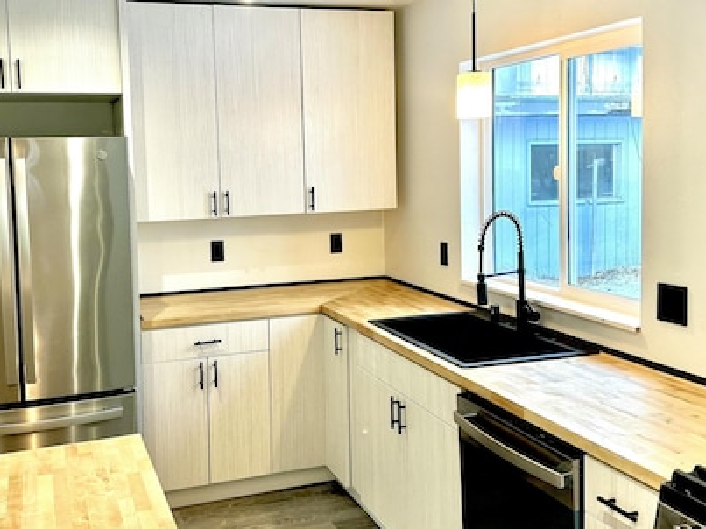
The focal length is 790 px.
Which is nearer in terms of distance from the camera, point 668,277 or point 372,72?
point 668,277

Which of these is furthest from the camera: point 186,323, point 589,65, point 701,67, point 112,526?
point 186,323

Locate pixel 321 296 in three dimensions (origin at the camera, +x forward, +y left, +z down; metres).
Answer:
(3.94, 0.16, 0.16)

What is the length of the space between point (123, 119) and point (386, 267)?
5.64ft

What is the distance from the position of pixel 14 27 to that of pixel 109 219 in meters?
0.89

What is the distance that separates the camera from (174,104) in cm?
362

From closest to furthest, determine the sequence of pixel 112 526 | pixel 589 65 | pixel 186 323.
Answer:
pixel 112 526, pixel 589 65, pixel 186 323

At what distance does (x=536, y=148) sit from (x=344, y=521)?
5.91ft

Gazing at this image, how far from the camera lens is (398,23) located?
13.3ft

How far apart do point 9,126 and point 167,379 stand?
1363mm

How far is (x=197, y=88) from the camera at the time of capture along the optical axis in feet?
12.0

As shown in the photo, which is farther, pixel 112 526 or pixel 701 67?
pixel 701 67

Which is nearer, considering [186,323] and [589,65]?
[589,65]

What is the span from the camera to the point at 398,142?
414 centimetres

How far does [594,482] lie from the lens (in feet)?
6.46

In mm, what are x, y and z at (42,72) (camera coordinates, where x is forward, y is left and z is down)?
(3157, 1284, -794)

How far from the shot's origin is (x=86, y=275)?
3120 mm

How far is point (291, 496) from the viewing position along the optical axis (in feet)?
12.4

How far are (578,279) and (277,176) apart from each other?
154 centimetres

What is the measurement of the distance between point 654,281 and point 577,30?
92 centimetres

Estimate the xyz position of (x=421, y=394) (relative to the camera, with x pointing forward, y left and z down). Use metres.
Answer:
(2.83, -0.24, 0.46)

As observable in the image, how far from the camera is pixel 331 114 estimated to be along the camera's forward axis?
154 inches

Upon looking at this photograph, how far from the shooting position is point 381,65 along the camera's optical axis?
3987mm
